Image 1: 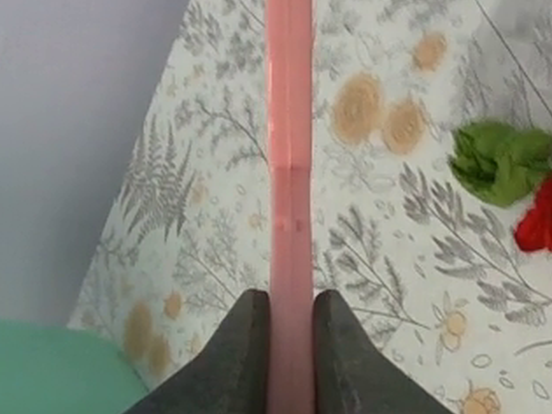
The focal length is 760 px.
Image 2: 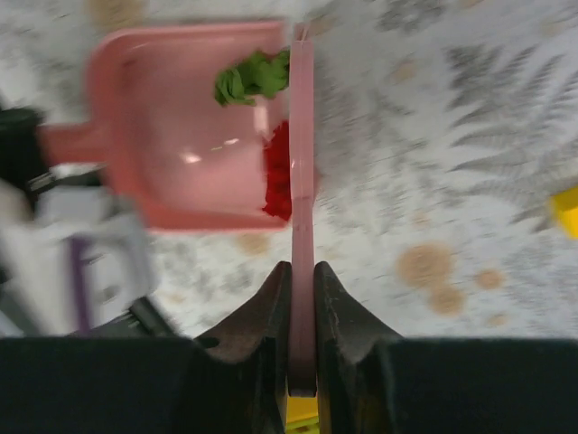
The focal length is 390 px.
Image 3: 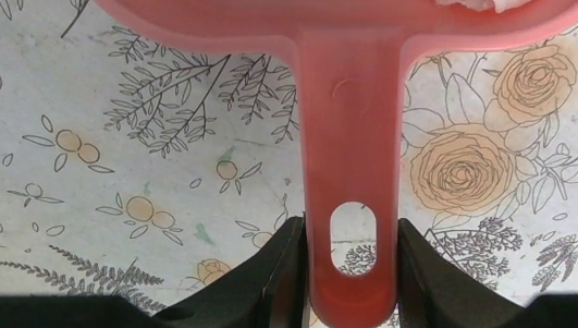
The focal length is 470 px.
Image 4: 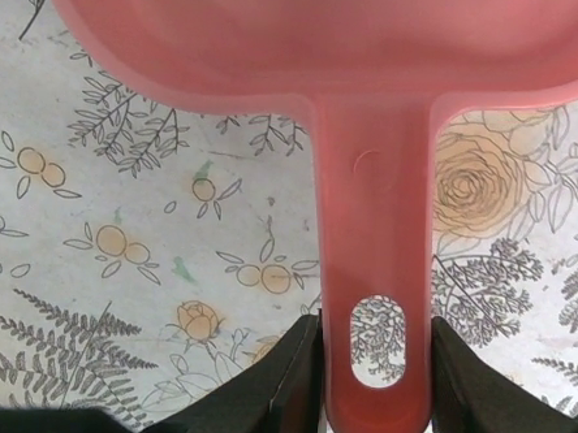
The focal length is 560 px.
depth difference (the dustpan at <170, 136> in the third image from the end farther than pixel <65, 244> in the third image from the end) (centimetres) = 14.7
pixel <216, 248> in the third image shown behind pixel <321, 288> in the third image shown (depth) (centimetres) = 7.1
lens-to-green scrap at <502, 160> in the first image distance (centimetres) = 29.9
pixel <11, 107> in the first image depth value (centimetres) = 62.9
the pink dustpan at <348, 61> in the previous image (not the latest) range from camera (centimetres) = 11.1
